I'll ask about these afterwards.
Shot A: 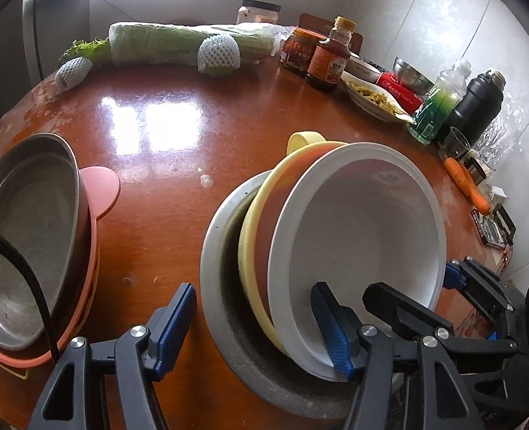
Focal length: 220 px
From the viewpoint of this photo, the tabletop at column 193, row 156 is 18.2 centimetres away.
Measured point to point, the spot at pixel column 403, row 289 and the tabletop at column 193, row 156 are 18.9 centimetres apart.
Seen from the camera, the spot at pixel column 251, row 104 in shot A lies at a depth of 25.7 centimetres.
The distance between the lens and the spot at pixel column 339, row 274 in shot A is 11.8 centimetres.
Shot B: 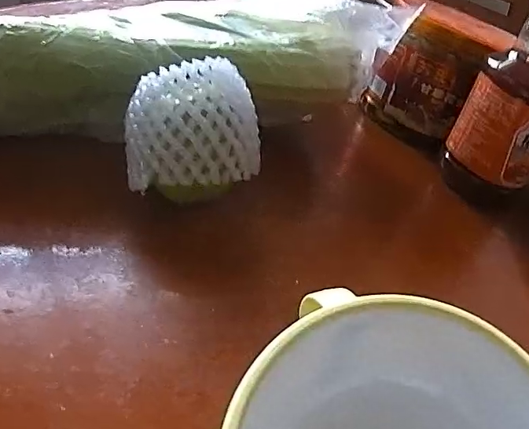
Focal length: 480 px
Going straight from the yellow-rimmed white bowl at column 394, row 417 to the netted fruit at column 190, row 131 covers 13.8 centimetres.
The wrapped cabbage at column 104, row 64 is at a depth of 22.2 centimetres.
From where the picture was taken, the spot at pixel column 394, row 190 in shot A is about 10.7 centimetres away.
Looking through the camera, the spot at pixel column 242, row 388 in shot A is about 9.8 centimetres away.
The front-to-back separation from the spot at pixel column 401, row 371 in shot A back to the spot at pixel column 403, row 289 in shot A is 5.3 centimetres.
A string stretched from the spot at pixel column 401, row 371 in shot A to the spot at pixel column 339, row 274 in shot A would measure 6.7 centimetres.
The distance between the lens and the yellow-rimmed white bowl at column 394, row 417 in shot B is 13.1 centimetres.
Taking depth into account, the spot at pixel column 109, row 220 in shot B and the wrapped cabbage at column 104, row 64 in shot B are 7.8 centimetres apart.
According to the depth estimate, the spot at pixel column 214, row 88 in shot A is 26.2 centimetres from the camera.
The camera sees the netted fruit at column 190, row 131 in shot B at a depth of 20.2 centimetres.
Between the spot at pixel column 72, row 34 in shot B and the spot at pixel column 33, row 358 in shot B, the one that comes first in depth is the spot at pixel column 33, row 358 in shot B.
